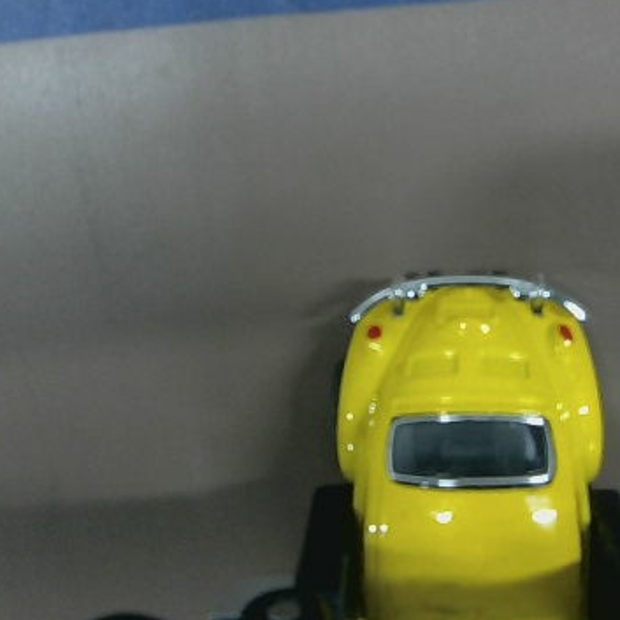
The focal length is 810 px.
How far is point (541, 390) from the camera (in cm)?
13.1
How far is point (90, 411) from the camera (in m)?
0.164
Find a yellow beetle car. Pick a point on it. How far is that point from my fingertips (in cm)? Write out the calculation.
Where the fingertips would meet: at (464, 537), depth: about 16.0 cm
Yellow beetle car: at (469, 392), depth: about 13.0 cm
Ahead = object depth - fingertip depth = 13.0 - 16.0 = -3.0 cm
Right of the fingertips: about -0.1 cm
Down from the fingertips: about -3.4 cm
Straight-line distance = sqrt(ahead^2 + right^2 + down^2) = sqrt((-3.0)^2 + (-0.1)^2 + (-3.4)^2) = 4.5 cm
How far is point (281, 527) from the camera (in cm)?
16.5
